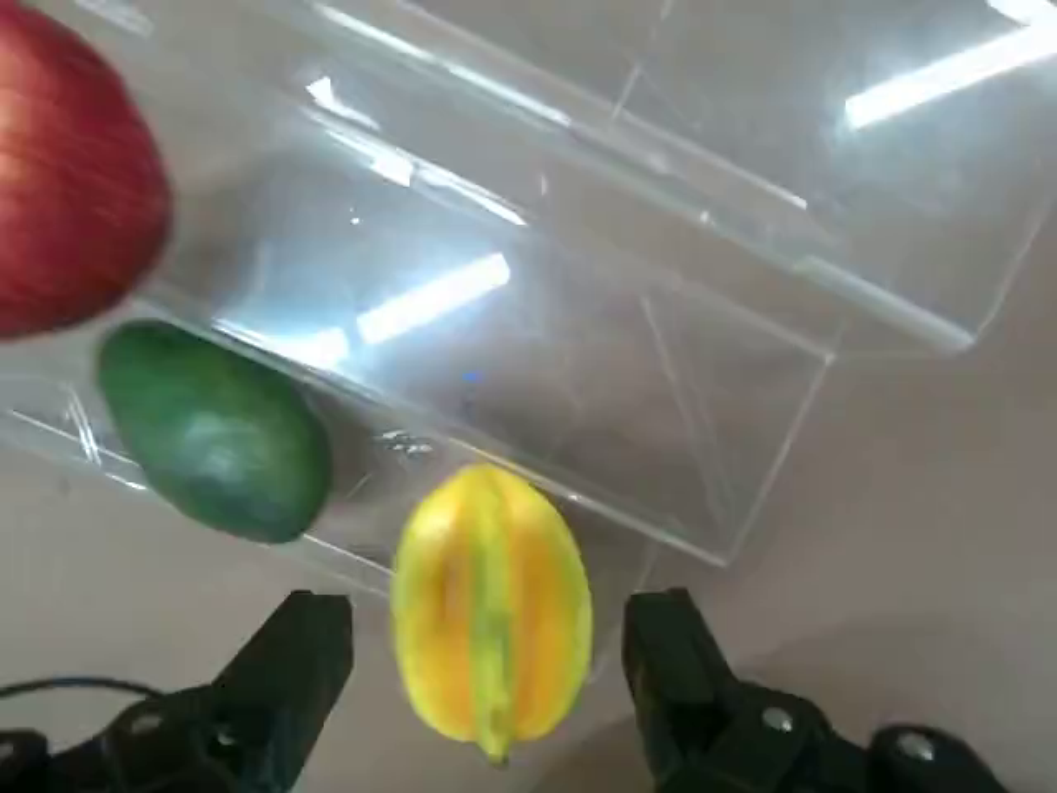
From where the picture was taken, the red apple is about 5.4 in away.
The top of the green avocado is 3.2 in above the table.
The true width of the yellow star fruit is 2.8 in.
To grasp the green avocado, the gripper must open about 2.2 in.
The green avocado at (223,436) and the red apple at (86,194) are 3.5 in apart.
